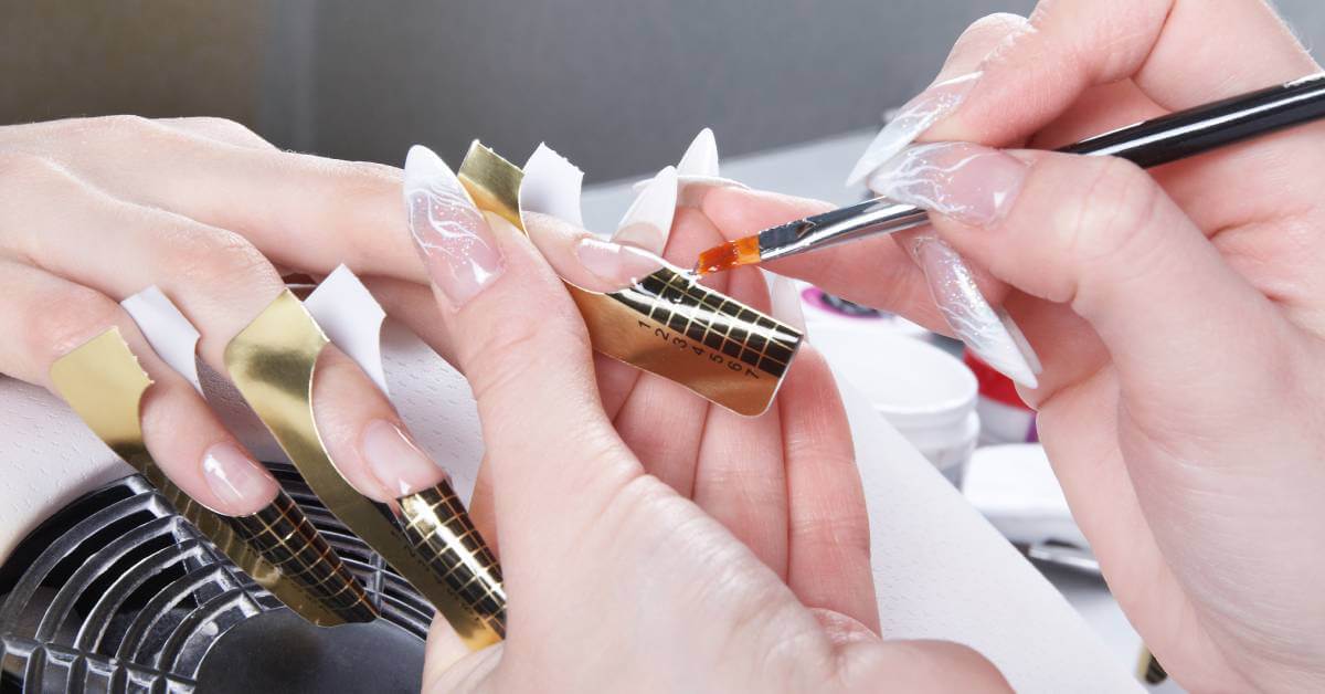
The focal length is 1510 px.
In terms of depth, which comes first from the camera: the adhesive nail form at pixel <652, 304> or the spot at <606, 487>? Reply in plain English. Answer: The spot at <606, 487> is the nearer one.
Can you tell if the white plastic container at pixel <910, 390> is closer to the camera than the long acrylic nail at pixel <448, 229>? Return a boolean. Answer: False
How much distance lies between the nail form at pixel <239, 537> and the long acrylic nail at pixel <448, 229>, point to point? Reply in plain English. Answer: That's roughly 5.5 centimeters.
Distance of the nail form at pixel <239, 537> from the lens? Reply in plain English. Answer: I'd estimate 21.9 centimeters.
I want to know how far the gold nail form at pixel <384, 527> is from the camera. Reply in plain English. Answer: Around 21.3 centimeters.
